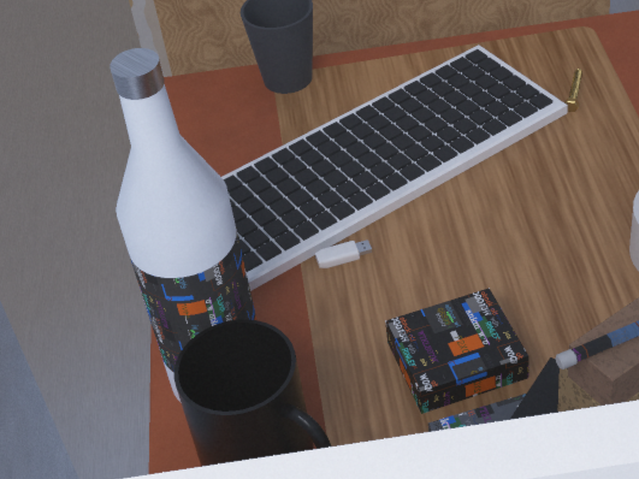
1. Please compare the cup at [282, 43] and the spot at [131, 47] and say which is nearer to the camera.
cup at [282, 43]
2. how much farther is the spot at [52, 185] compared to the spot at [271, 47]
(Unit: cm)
126.7
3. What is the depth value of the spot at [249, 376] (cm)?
88.4
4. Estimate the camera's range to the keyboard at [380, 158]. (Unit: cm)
108.5
